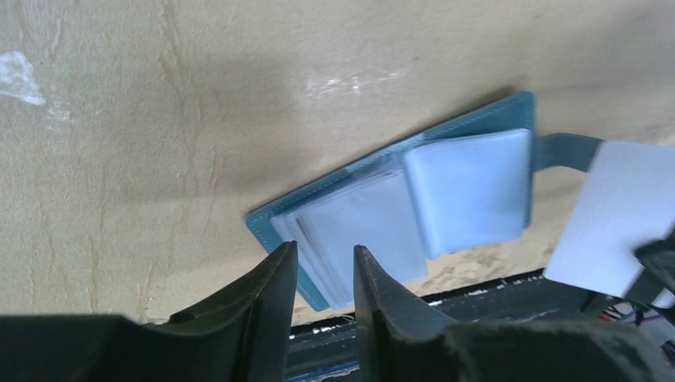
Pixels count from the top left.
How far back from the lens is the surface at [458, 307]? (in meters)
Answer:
Approximately 0.298 metres
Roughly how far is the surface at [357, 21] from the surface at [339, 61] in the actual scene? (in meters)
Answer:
Approximately 0.017 metres
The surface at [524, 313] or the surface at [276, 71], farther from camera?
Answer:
The surface at [524, 313]
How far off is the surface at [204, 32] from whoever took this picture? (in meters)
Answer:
Approximately 0.121 metres
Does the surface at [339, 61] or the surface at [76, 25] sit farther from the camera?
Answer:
The surface at [339, 61]
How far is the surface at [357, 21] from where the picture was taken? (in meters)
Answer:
Approximately 0.135 metres
